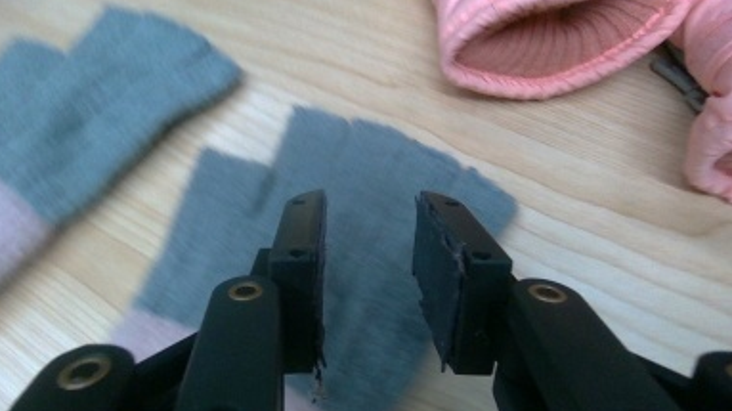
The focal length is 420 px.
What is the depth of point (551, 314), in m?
0.06
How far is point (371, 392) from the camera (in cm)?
12.9
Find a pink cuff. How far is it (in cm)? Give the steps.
Location: (539, 35)
Edges: (440, 39), (664, 39)
Apparent size = 664 - 440 = 224 px
Real size ≈ 8.7 cm
Distance from the camera = focal length · real size / apparent size = 420 · 8.7 / 224 = 16.3 cm
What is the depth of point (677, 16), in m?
0.16
